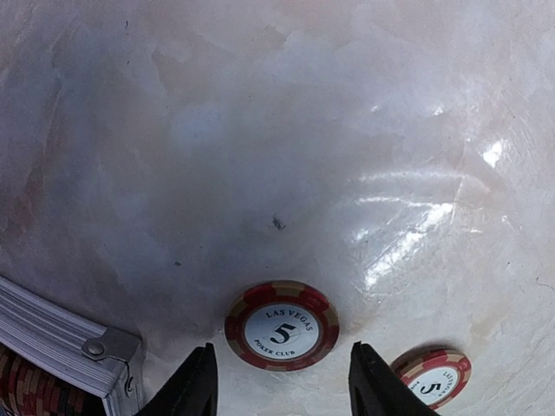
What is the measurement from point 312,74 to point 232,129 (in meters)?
0.028

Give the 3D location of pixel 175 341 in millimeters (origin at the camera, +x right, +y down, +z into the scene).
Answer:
(-40, 51, 107)

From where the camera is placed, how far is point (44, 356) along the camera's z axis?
0.253ft

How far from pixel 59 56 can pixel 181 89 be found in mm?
52

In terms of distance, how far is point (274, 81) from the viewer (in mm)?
81

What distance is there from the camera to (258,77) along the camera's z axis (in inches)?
3.19

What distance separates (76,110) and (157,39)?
0.037m

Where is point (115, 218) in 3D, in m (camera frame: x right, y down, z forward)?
(-0.055, 0.003, 0.094)

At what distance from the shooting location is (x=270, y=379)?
0.111 m

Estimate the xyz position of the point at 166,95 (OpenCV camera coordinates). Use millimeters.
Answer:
(-33, -34, 83)

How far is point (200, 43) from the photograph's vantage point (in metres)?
0.079

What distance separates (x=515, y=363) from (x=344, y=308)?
0.361ft

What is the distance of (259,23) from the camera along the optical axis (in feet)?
0.252

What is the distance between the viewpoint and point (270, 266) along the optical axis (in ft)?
0.317

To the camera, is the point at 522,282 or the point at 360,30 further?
the point at 522,282

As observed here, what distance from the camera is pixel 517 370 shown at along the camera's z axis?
0.368 feet

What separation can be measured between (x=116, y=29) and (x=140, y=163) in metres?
0.046

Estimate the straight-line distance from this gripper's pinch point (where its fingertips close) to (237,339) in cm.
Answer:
1.8

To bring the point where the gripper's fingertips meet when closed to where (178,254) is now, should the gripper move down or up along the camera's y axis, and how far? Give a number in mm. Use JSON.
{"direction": "up", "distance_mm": 36}

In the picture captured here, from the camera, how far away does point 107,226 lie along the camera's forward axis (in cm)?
9.5

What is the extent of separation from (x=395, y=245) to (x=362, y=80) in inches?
2.06

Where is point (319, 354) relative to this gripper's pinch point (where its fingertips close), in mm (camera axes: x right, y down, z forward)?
(14, 4, 10)

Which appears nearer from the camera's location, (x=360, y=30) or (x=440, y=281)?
(x=360, y=30)

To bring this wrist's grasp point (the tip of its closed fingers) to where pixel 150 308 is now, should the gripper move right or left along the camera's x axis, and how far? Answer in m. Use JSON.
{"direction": "left", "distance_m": 0.049}
